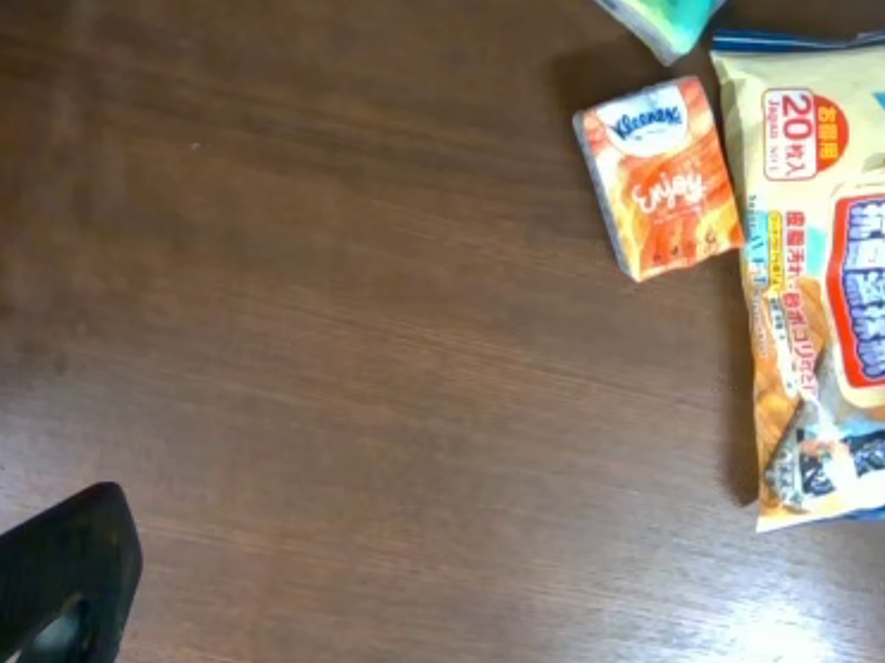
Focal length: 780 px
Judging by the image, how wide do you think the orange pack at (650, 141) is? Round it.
5 cm
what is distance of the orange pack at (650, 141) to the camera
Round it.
31 cm
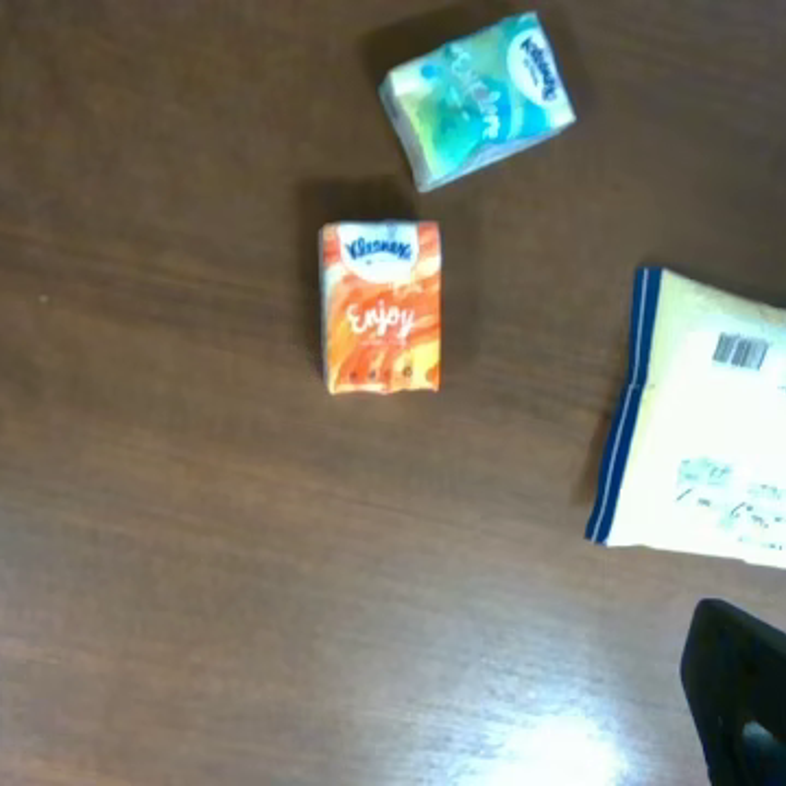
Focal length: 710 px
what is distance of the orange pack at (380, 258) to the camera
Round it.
31 cm
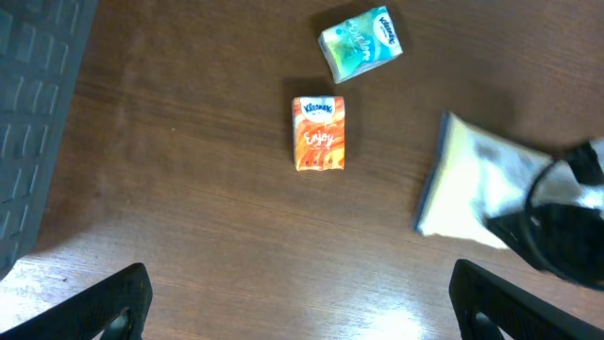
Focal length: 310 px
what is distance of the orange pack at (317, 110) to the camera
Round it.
31 cm
